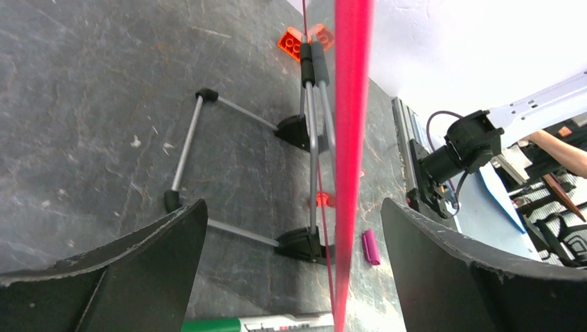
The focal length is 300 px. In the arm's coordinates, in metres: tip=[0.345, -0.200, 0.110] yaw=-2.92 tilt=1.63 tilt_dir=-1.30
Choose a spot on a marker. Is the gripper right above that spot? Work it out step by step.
Marker: at (286, 319)
Where the gripper would land: (209, 277)
Offset right in the image ~ 0.061 m
Offset up in the image ~ -0.020 m
Image right, in the arm's axes = (cos(yaw), sin(yaw)) = (cos(-2.92), sin(-2.92)) = (-0.976, -0.220)
Image up, in the arm's axes = (-sin(yaw), cos(yaw)) = (0.220, -0.976)
Move = offset right * image right + offset up * image up = 0.061 * (-0.976, -0.220) + (-0.020) * (0.220, -0.976) = (-0.064, 0.006) m
New position = tip + move = (0.345, -0.200) + (-0.064, 0.006) = (0.281, -0.194) m
Distance to move = sqrt((-0.064)**2 + 0.006**2) = 0.064 m
Lined up (within 0.02 m)? 0.064 >= 0.02, so no
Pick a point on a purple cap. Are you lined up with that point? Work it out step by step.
Purple cap: at (369, 243)
Where the gripper would land: (209, 277)
Offset right in the image ~ 0.180 m
Offset up in the image ~ 0.085 m
Image right, in the arm's axes = (cos(yaw), sin(yaw)) = (cos(-2.92), sin(-2.92)) = (-0.976, -0.220)
Image up, in the arm's axes = (-sin(yaw), cos(yaw)) = (0.220, -0.976)
Move = offset right * image right + offset up * image up = 0.180 * (-0.976, -0.220) + 0.085 * (0.220, -0.976) = (-0.157, -0.123) m
New position = tip + move = (0.345, -0.200) + (-0.157, -0.123) = (0.188, -0.323) m
Distance to move = sqrt((-0.157)**2 + (-0.123)**2) = 0.199 m
Lined up (within 0.02 m)? 0.199 >= 0.02, so no
